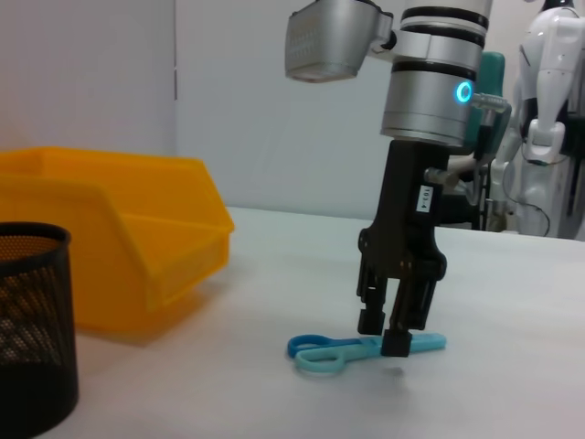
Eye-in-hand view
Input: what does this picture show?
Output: a robot arm with a black gripper is reaching down to a pair of blue scissors on a white table, with a yellow bin and a black mesh cup off to the left.
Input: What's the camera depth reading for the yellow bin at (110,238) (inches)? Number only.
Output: 15.4
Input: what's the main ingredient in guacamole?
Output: avocado
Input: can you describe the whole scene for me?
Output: a silver and black robot arm comes down from above, with its gripper at a pair of blue and teal scissors lying on a white table. a yellow bin and a black mesh cup stand on the left. behind the table there's a pale wall or panel, and some more robot-like equipment is on the right.
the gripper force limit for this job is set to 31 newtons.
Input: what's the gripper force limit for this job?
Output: 31 newtons
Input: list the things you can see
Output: robot arm, scissors, yellow bin, black mesh cup, white table
